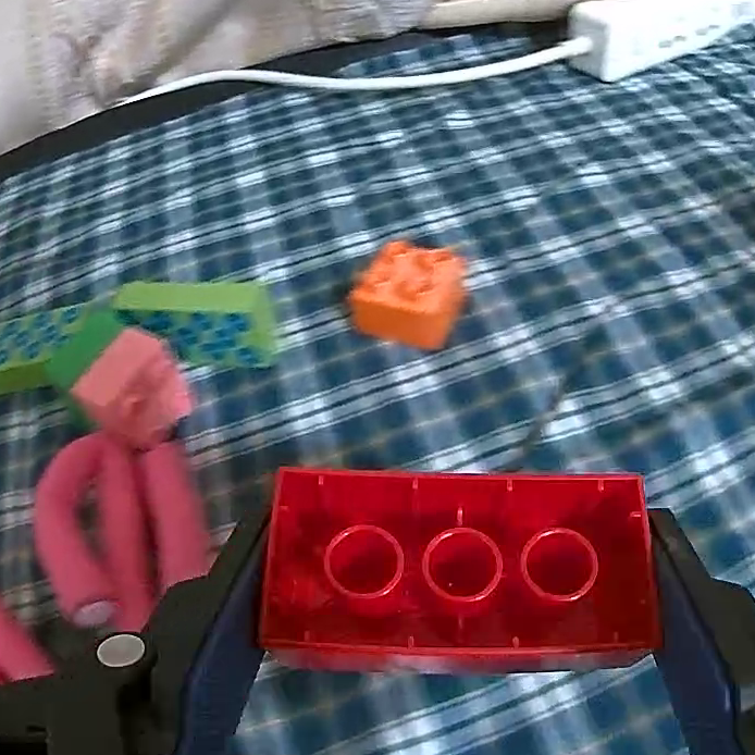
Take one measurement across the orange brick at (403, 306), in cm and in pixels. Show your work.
True span ≈ 3.9 cm
Opposite edges: (395, 343), (417, 246)
Span in the image = sqrt((417 - 395)^2 + (343 - 246)^2) = 99 px
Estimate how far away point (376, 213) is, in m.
0.307
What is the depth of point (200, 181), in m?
0.340
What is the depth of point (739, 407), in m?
0.219
